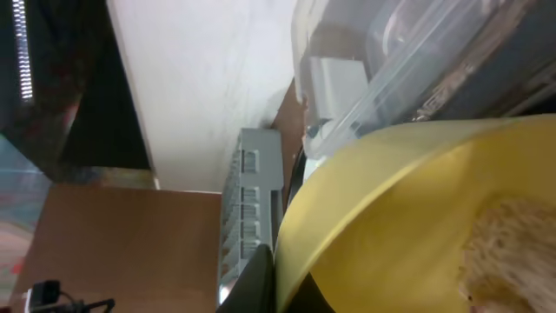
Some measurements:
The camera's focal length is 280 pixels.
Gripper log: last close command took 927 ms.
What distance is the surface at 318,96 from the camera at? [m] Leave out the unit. 0.260
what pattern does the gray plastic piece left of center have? a row of rectangular slots or ridges
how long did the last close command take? The last close command took 927 ms.
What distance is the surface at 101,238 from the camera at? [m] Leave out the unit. 1.076
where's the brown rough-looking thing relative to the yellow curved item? inside it
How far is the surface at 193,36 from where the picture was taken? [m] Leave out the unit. 0.556
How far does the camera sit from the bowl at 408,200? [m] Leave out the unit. 0.122
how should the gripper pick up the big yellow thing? pinch its rim, keep it level
